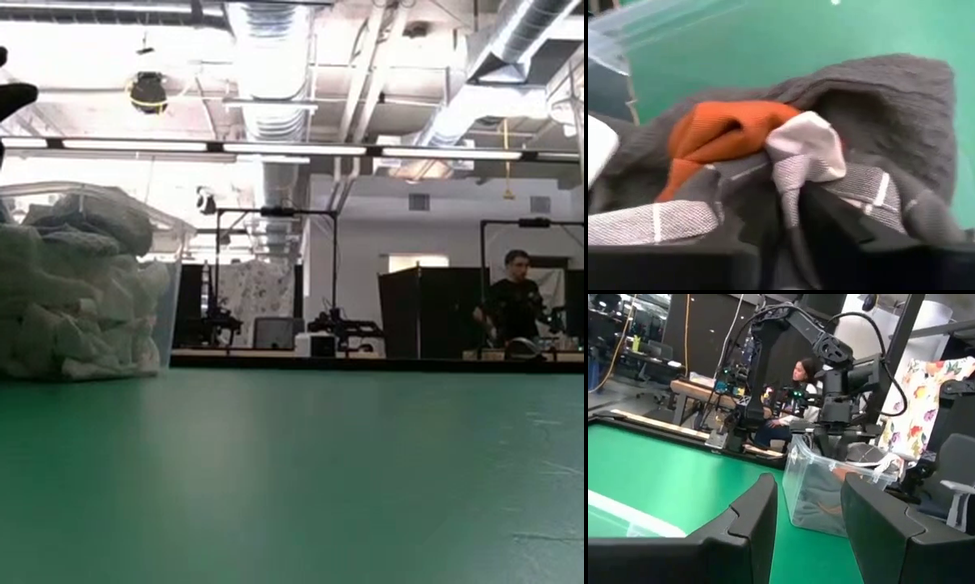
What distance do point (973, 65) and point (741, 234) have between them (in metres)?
0.211

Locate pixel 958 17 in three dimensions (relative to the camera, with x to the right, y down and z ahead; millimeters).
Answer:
(129, -93, 196)

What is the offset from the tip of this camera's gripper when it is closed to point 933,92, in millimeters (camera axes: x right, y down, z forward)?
(58, -40, 2)

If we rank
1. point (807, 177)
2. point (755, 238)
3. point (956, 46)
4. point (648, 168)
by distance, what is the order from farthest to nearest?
1. point (956, 46)
2. point (648, 168)
3. point (807, 177)
4. point (755, 238)

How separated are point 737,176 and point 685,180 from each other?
0.067ft

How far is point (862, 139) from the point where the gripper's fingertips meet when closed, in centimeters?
3.6

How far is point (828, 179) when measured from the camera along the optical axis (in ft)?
0.310

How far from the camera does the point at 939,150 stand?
110mm

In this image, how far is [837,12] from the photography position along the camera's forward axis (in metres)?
0.218

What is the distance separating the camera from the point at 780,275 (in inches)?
3.52

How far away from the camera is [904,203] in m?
0.095

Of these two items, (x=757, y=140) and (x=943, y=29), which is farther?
(x=943, y=29)

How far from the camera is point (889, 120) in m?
0.110

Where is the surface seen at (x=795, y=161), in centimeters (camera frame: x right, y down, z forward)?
(0.5, 0.6, 9.3)

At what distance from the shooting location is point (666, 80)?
0.836 feet

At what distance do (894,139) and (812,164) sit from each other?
0.133 ft

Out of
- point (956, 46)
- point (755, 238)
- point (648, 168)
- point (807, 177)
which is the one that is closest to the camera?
point (755, 238)

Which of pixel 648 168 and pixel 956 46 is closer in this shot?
pixel 648 168

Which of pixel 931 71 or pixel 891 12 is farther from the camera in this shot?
pixel 891 12

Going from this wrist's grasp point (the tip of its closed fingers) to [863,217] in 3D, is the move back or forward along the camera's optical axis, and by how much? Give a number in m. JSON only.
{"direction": "back", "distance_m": 0.037}

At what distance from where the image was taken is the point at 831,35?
0.219 meters

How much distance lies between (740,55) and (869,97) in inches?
6.27

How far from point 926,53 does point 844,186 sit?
16.1cm

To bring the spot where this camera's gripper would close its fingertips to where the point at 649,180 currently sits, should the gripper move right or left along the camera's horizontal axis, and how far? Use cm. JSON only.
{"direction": "left", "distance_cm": 7.3}

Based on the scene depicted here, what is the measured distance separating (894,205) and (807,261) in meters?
0.036

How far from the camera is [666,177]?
13.1 cm

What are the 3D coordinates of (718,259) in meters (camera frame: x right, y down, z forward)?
(-0.008, 0.015, 0.034)
